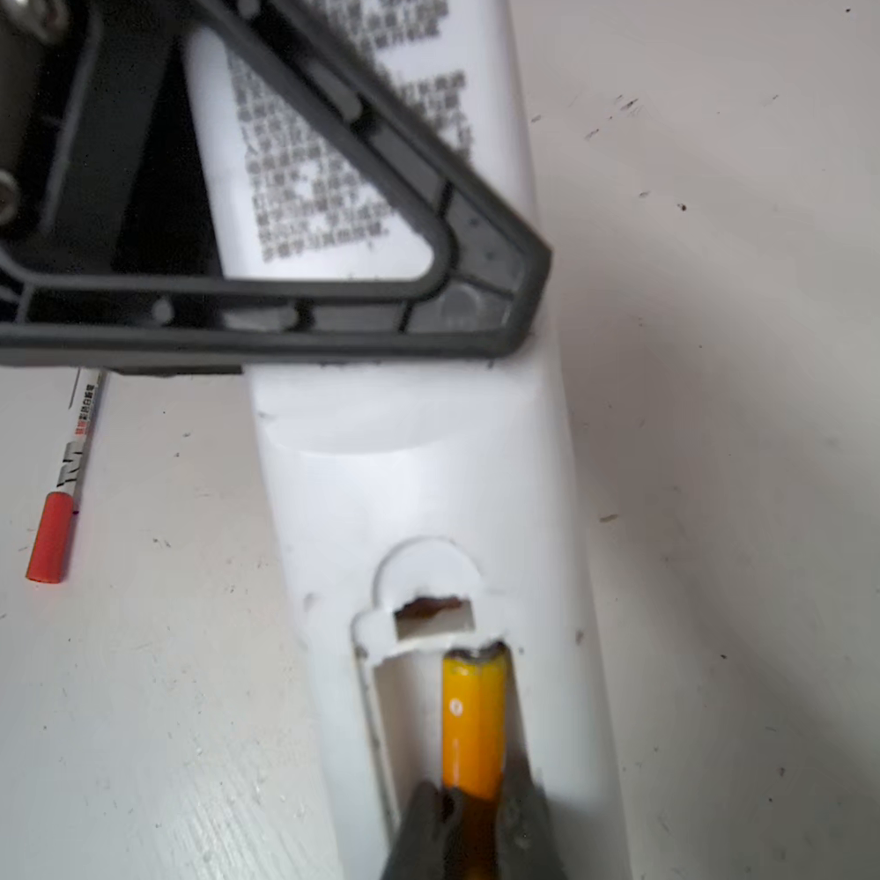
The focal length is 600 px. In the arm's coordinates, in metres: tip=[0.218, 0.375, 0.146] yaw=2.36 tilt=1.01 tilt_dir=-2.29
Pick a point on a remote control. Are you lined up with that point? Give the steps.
Remote control: at (435, 462)
Where the gripper would land if lowered vertically: (467, 808)
Offset right in the picture: about -0.001 m
Offset up in the picture: about 0.039 m
Picture right, in the arm's axes = (cos(yaw), sin(yaw)) = (cos(2.36), sin(2.36)) = (-0.710, 0.704)
Picture up, in the arm's axes = (-sin(yaw), cos(yaw)) = (-0.704, -0.710)
Move = offset right * picture right + offset up * picture up = -0.001 * (-0.710, 0.704) + 0.039 * (-0.704, -0.710) = (-0.027, -0.028) m
Goal = tip + move = (0.218, 0.375) + (-0.027, -0.028) = (0.191, 0.347) m
Length of the move = sqrt((-0.027)^2 + (-0.028)^2) = 0.039 m
Lined up (within 0.02 m)? 0.039 >= 0.02, so no
